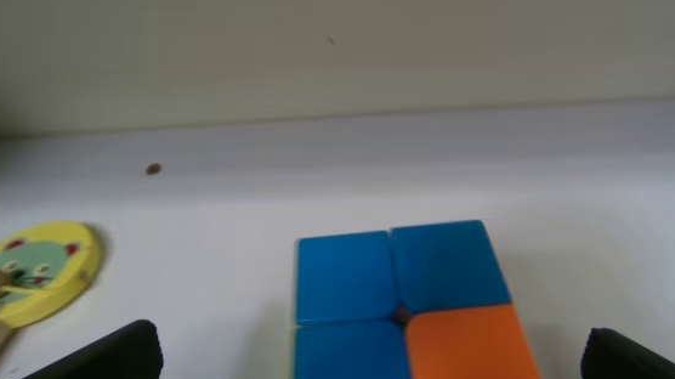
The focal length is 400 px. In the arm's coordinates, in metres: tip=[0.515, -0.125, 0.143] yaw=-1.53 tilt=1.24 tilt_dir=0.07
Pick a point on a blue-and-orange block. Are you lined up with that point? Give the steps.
Blue-and-orange block: at (407, 321)
Going straight down, the gripper lands at: (351, 350)
Offset right in the picture ≈ 0.014 m
Offset up in the picture ≈ 0.003 m
Picture right, in the arm's axes = (cos(yaw), sin(yaw)) = (cos(-1.53), sin(-1.53)) = (0.041, -0.999)
Picture up, in the arm's axes = (-sin(yaw), cos(yaw)) = (0.999, 0.041)
Move = offset right × picture right + offset up × picture up = 0.014 × (0.041, -0.999) + 0.003 × (0.999, 0.041) = (0.004, -0.014) m
Target = tip + move = (0.515, -0.125) + (0.004, -0.014) = (0.519, -0.139) m
Distance to move = √(0.004² + (-0.014)²) = 0.015 m
Lined up (within 0.02 m)? 0.015 < 0.02, so yes
